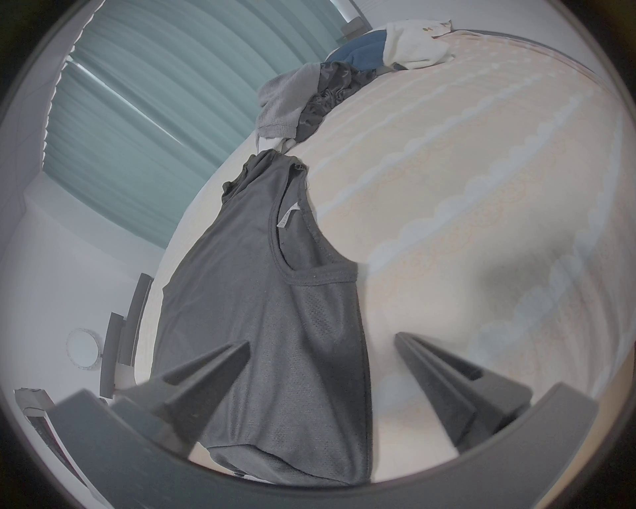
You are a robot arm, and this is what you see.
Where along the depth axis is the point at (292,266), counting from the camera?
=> Maybe 149 millimetres.
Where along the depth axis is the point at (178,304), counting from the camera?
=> Maybe 304 millimetres.
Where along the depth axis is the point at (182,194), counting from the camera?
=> Maybe 1524 millimetres.
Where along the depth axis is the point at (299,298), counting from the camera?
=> Maybe 123 millimetres.
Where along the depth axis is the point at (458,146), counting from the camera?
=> Maybe 105 millimetres.
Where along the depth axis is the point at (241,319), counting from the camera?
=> Maybe 161 millimetres.
